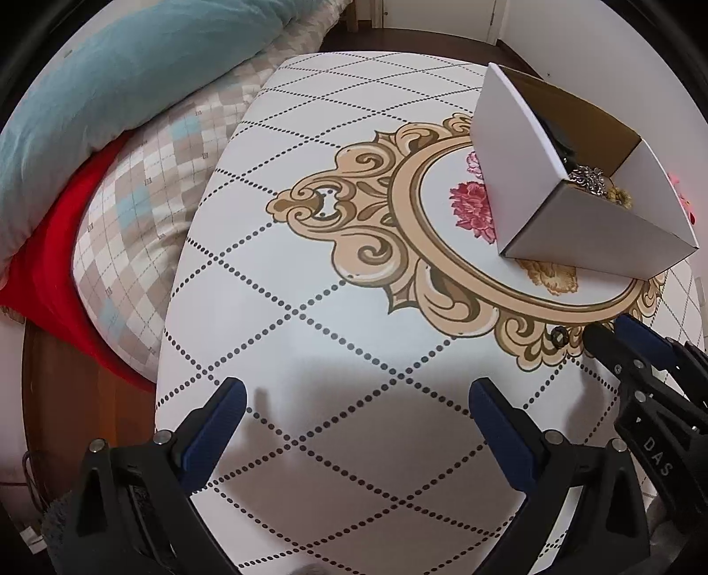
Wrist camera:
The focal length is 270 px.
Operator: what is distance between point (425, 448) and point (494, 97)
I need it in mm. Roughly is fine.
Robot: 209 mm
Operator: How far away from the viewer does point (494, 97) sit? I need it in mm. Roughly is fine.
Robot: 119 mm
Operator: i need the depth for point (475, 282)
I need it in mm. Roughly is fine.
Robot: 142 mm
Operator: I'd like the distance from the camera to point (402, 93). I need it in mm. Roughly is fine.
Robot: 199 mm
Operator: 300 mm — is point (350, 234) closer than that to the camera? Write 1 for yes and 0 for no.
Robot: 1
